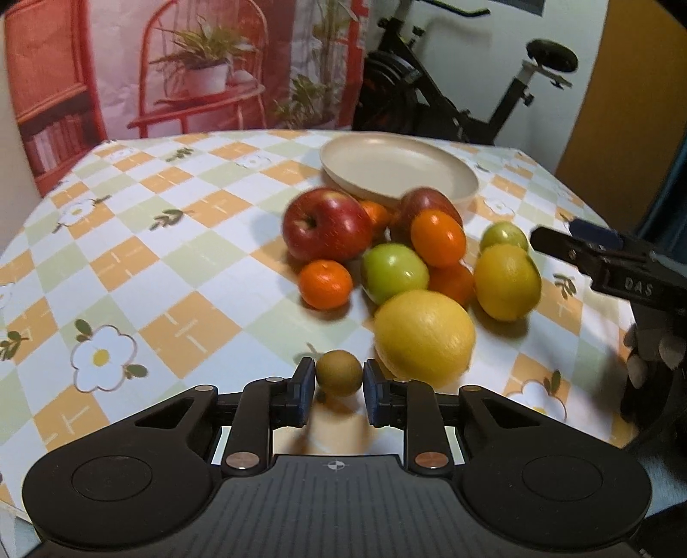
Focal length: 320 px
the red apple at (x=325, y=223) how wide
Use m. 0.07 m
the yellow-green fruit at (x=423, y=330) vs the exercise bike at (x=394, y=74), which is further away the exercise bike
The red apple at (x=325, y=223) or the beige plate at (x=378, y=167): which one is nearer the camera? the red apple
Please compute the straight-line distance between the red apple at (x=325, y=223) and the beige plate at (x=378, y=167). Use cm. 21 cm
